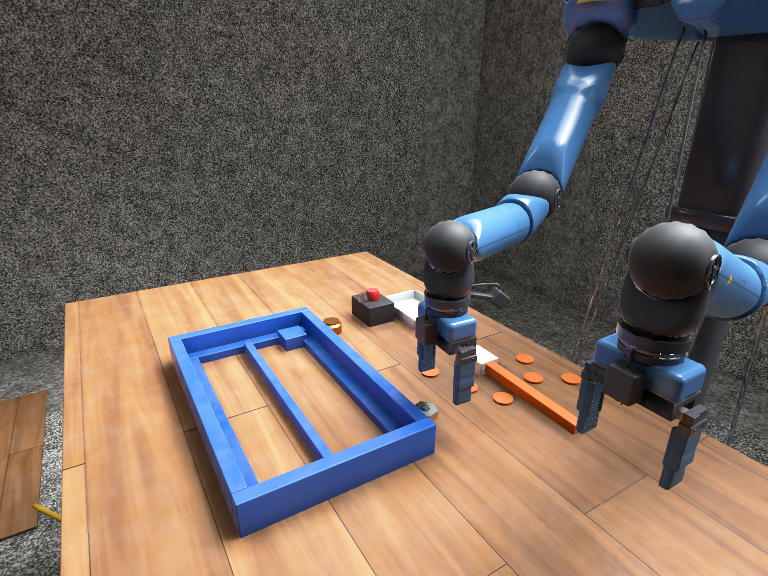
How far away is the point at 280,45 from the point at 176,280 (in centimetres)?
148.5

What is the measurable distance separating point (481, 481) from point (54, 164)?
8.501ft

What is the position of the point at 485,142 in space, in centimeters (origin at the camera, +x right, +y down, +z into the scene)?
(75.8, -108.6, 359.0)

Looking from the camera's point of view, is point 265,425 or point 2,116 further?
point 2,116

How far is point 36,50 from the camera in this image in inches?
86.49

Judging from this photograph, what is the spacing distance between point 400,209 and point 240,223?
1.169 metres

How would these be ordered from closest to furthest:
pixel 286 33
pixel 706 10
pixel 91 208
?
pixel 706 10 → pixel 91 208 → pixel 286 33

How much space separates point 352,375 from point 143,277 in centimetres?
228.2

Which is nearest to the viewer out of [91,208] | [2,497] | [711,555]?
[711,555]

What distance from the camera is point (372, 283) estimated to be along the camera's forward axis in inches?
55.24

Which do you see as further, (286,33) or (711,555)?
(286,33)

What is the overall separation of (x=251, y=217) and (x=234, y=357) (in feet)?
6.912

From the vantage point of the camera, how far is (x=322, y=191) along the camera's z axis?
315.6cm

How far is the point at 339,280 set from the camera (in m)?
1.424

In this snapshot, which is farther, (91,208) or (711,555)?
(91,208)

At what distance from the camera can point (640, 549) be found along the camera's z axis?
0.586 meters

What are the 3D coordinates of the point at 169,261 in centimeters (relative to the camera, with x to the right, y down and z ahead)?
(-124.8, -15.4, 279.8)

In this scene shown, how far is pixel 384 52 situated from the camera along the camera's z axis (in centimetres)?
306.8

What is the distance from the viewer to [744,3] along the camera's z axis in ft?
2.574

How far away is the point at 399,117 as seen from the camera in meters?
3.274

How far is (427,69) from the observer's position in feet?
10.719

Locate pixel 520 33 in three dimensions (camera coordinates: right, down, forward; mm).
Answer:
(890, -1658, 3134)

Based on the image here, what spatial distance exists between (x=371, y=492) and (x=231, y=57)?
2619 millimetres
